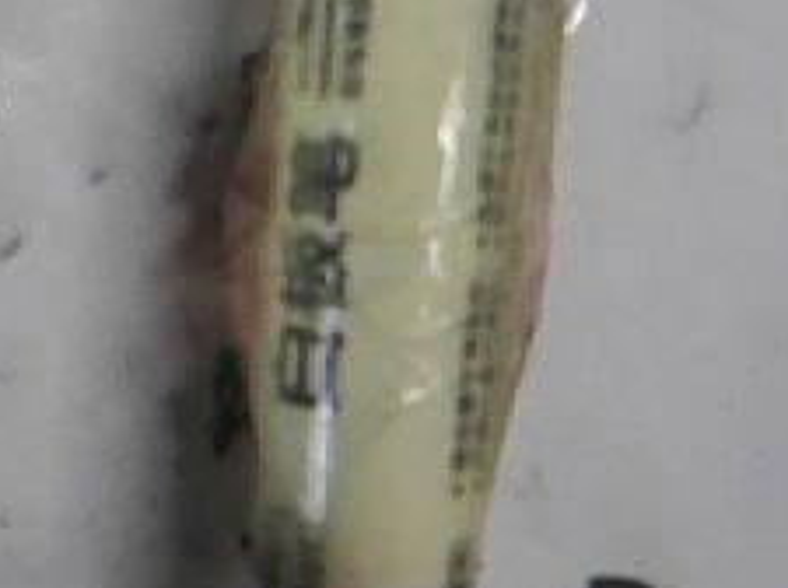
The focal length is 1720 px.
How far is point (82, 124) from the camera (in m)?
0.13
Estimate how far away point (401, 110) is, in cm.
11.2
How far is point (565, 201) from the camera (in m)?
0.15
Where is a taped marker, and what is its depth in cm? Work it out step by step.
Position in the image: (401, 260)
Opposite edges: (230, 255), (540, 287)
Span in pixels = √((540 − 230)² + (287 − 255)²) = 312 px
True span ≈ 2.2 cm
Distance from the camera = focal length × true span / span in pixels = 1720 × 2.2 / 312 = 12.1 cm
